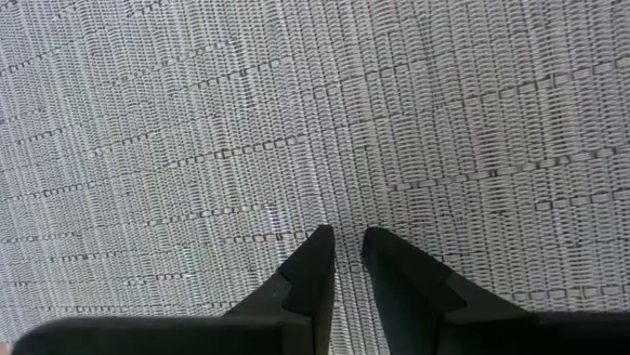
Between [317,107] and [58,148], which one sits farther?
[58,148]

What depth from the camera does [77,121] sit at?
13.7 cm

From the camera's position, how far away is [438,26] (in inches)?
3.59

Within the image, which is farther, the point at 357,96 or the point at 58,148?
the point at 58,148

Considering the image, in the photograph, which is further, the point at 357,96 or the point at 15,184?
the point at 15,184

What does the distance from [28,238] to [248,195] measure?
119mm

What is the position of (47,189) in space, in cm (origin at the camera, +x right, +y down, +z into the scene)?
(-11.3, 0.5, 15.0)

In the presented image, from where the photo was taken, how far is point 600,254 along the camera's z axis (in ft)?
0.276

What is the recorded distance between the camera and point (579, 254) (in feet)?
0.281

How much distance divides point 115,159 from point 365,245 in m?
0.099

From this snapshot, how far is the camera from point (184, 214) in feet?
0.418

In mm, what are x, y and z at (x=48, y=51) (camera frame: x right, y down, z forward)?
(-101, -48, 135)

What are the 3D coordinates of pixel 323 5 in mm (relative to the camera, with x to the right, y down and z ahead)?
(2, -48, 99)

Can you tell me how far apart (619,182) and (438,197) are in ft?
0.136

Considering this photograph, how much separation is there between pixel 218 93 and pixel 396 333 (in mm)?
87

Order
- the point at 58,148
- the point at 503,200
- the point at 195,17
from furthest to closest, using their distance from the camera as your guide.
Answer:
1. the point at 58,148
2. the point at 195,17
3. the point at 503,200

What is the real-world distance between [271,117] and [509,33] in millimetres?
69

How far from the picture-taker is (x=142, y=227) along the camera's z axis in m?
0.135

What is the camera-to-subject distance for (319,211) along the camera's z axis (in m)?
0.110

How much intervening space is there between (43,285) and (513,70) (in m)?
0.206

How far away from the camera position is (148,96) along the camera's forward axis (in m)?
0.123

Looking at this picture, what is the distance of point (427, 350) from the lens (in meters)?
0.064

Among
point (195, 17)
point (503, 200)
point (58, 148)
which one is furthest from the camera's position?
point (58, 148)
